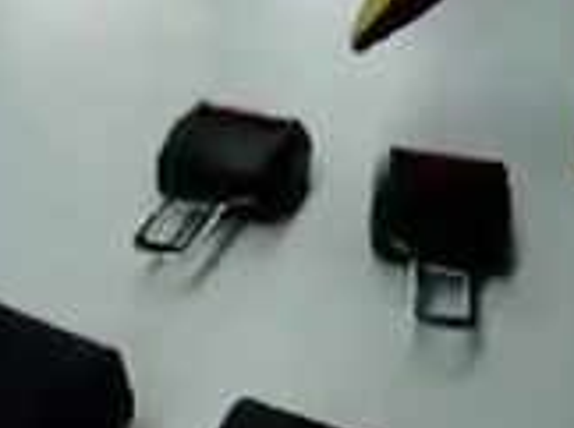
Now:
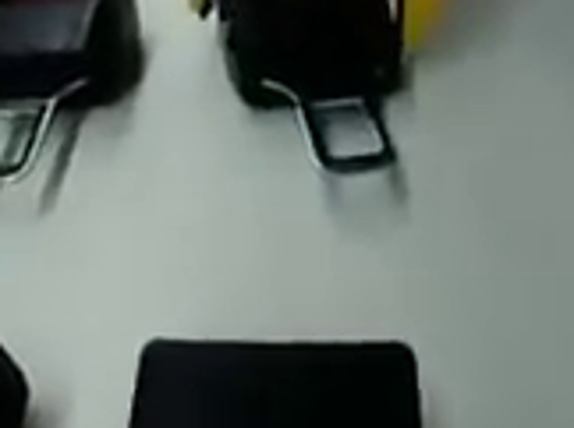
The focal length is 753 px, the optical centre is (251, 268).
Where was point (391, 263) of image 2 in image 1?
[449, 404]
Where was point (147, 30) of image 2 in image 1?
[315, 170]
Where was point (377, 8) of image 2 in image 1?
[502, 205]
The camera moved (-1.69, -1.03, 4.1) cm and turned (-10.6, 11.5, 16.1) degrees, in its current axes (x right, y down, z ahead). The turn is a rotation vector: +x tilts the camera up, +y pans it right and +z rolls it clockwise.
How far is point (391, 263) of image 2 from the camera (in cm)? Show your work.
Same point in image 1: (449, 404)
Lens distortion: too large to triangulate
Depth ~ 18.3 cm
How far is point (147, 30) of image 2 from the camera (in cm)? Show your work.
Same point in image 1: (315, 170)
Lens distortion: too large to triangulate
Depth ~ 25.2 cm
